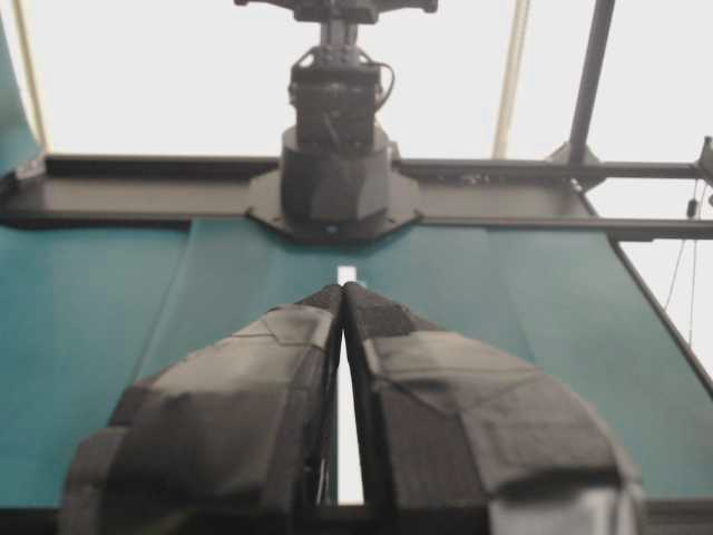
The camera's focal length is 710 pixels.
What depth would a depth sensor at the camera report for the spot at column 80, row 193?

Roughly 87.4 cm.

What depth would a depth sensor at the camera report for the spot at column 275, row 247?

Roughly 75.9 cm.

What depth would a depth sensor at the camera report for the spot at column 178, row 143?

Roughly 158.8 cm.

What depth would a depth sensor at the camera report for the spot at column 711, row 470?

Roughly 49.3 cm.

